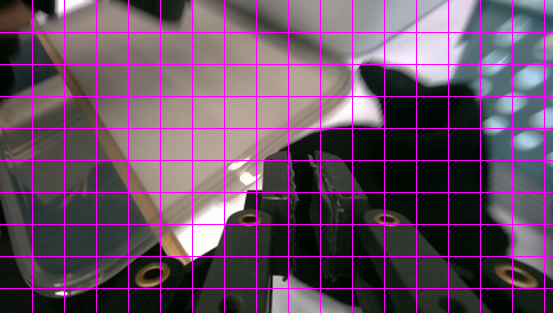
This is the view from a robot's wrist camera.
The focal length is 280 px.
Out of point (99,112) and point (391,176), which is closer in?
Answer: point (391,176)
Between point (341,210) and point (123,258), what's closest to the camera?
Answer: point (341,210)
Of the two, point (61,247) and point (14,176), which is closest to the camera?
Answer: point (61,247)
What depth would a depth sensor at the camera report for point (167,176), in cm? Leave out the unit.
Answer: 17.3
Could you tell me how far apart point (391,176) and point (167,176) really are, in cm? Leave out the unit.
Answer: 12.7
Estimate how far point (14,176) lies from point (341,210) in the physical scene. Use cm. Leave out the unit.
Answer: 22.1
